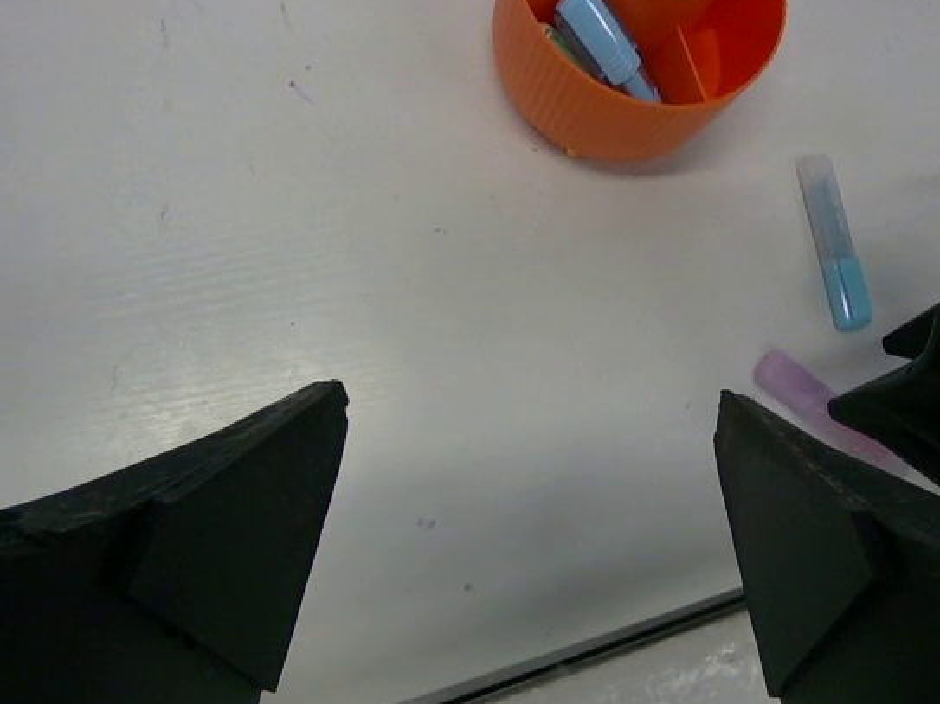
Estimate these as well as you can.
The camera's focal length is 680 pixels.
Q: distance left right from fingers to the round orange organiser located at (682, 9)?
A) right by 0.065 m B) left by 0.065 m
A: A
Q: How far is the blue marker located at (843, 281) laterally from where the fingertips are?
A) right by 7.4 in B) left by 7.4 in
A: A
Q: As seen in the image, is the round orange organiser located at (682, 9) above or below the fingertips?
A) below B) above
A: B
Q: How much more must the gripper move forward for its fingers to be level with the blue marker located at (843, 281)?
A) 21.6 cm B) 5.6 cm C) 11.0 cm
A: A
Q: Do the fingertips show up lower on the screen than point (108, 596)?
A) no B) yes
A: A
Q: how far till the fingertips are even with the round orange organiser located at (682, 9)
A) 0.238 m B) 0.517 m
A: A
